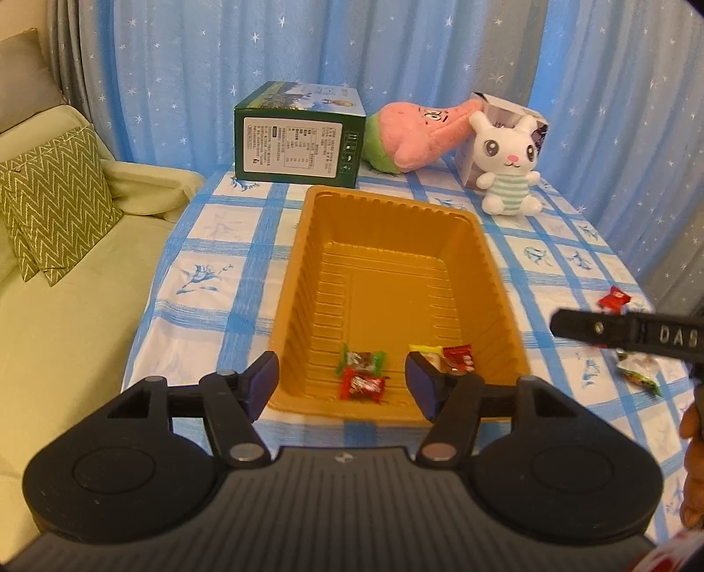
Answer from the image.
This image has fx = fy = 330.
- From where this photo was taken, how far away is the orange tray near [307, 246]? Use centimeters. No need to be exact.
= 32
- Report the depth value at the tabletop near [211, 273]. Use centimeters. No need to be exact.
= 35
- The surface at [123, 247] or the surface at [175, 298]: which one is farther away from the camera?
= surface at [123, 247]
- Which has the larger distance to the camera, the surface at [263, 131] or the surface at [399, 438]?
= surface at [263, 131]
